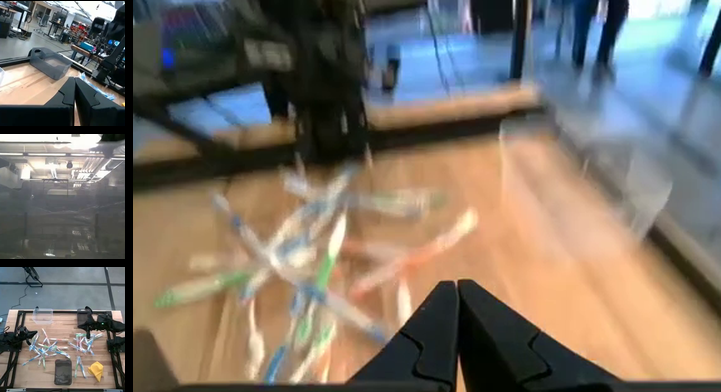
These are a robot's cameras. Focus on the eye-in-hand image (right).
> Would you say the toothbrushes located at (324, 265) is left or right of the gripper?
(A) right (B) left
(B) left
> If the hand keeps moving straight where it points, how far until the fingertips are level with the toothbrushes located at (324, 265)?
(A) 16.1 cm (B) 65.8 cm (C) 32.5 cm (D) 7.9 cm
(C) 32.5 cm
